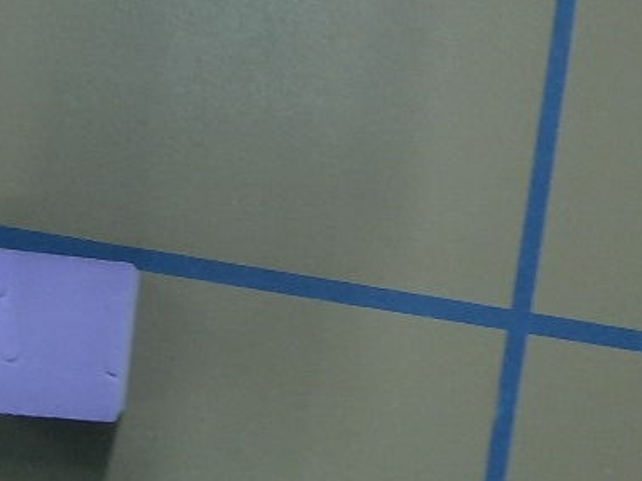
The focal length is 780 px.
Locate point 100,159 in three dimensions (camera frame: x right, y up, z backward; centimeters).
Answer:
(-10.0, 3.7, -34.9)

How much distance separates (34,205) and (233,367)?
4.54 inches

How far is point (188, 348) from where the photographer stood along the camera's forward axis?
13.60 inches

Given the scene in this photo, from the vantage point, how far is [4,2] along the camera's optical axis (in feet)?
1.147

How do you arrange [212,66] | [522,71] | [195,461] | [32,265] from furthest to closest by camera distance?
[522,71], [212,66], [195,461], [32,265]

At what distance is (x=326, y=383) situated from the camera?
0.355 m

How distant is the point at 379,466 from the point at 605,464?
10.8cm

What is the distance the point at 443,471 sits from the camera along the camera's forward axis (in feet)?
1.182

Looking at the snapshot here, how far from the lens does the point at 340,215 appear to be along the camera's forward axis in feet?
1.202

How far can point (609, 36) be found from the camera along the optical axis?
40.4cm

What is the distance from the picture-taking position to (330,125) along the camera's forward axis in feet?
1.217

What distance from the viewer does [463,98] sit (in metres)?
0.385

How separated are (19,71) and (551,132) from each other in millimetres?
251

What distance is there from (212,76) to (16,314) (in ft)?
0.484

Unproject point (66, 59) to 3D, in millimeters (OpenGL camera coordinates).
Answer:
(-116, 82, -352)

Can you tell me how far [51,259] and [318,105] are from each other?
0.150m

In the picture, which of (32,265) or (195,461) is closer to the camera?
(32,265)

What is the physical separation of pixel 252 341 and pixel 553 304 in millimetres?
144

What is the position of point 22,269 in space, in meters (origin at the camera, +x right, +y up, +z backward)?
(-0.110, -0.010, -0.280)

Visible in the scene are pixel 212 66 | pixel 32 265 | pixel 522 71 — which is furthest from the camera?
pixel 522 71

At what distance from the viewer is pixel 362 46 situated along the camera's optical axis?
37.9 cm

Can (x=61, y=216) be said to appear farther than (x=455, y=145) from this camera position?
No

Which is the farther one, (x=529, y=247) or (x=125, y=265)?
(x=529, y=247)
